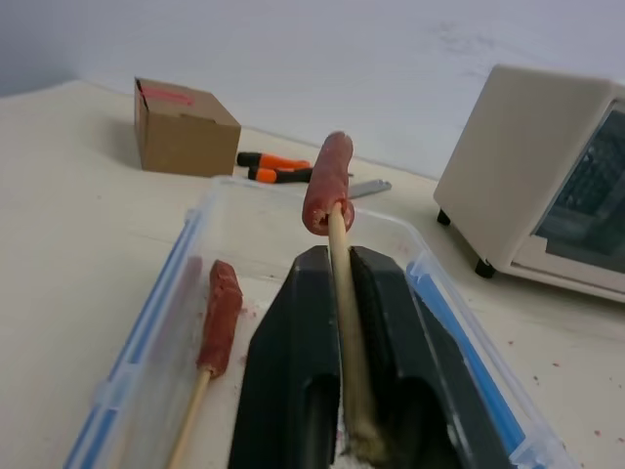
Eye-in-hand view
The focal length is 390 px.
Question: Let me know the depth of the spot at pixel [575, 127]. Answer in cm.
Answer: 28.6 centimetres

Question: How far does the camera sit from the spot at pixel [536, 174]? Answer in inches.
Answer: 12.4 inches

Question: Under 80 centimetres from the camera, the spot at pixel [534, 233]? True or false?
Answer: true

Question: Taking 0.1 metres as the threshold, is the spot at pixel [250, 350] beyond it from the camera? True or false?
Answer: false

